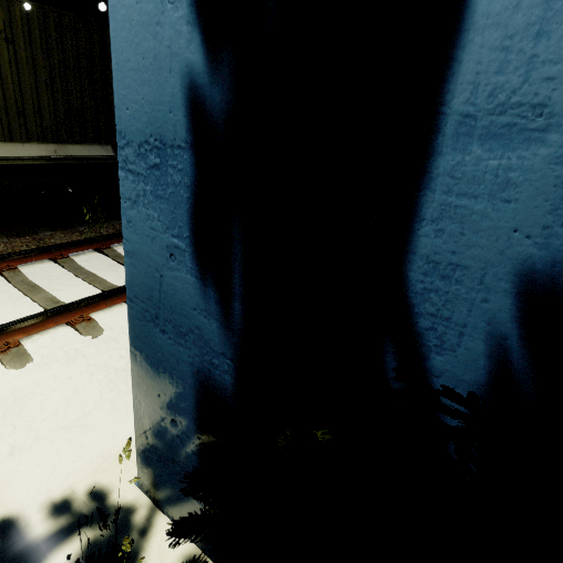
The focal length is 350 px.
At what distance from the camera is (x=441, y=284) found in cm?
153

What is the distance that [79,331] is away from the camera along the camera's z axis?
408 cm

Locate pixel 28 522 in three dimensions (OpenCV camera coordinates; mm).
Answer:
(-1693, 1601, 2407)

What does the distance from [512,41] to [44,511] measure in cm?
362

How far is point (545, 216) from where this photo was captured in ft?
4.13

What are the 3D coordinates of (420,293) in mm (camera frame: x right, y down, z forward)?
(613, 46, 1587)

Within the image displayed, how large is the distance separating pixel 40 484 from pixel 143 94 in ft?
9.25

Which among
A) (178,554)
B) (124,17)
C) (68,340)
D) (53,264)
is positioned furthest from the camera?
(53,264)

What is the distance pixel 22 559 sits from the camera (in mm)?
2209

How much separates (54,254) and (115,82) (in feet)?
17.1

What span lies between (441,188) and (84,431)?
3.33 metres

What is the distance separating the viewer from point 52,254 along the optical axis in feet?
19.0

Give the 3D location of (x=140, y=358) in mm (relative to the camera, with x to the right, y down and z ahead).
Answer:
(-858, 460, 2153)

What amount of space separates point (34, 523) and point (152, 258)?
6.78 ft

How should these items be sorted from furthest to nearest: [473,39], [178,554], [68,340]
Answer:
[68,340] → [178,554] → [473,39]

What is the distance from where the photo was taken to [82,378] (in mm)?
3531

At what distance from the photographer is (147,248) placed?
1799mm

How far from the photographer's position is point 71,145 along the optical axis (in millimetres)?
7200

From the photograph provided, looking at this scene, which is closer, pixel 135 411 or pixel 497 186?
pixel 497 186

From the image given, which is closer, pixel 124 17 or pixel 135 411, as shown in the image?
pixel 124 17

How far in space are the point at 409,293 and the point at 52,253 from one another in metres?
6.08

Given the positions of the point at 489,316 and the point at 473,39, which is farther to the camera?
the point at 489,316

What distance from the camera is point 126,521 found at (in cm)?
248
